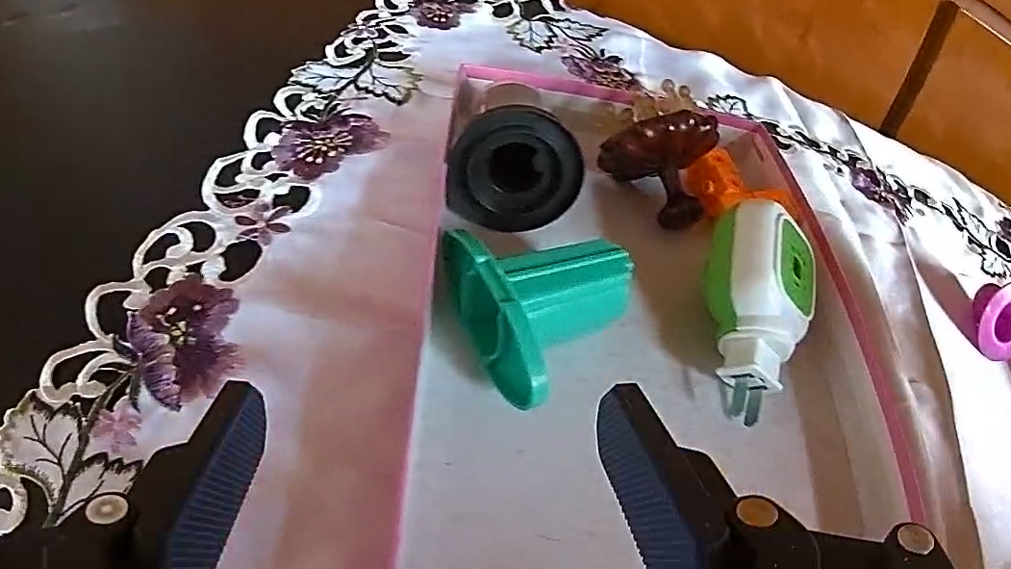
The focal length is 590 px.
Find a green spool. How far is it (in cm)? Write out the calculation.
Location: (531, 311)
Edge pixels: (527, 410), (537, 251)
Apparent span = sqrt((537 - 527)^2 + (410 - 251)^2) = 159 px
Physical span ≈ 5.6 cm
Distance = focal length * physical span / apparent span = 590 * 5.6 / 159 = 20.8 cm
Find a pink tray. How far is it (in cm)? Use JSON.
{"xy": [423, 426], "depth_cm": 19.5}
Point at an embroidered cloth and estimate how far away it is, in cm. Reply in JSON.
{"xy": [339, 234], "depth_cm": 26.0}
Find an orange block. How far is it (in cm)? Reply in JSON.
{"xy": [719, 176], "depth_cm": 28.4}
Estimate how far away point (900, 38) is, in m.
0.412
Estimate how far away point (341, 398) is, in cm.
20.2
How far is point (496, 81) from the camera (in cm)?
31.6
